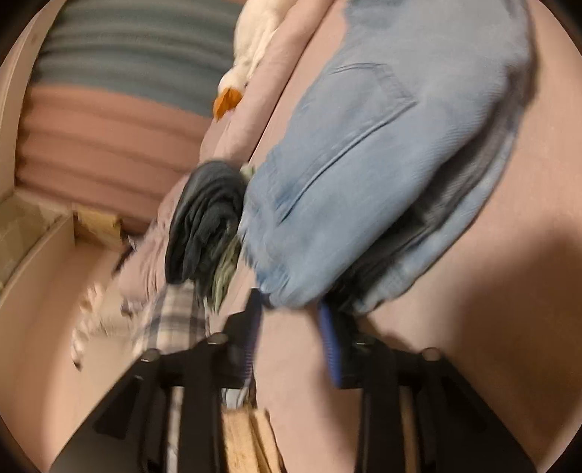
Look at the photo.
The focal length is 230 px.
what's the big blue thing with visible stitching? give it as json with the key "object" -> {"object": "folded denim garment"}
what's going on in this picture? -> a black gripper is reaching over a tan surface with a folded blue denim garment and a heap of other fabrics and clothes on it.
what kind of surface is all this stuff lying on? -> a plain tan or pinkish surface
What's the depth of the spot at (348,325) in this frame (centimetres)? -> Around 8.7 cm.
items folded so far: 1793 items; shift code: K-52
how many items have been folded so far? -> 1793 items
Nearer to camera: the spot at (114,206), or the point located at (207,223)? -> The point located at (207,223).
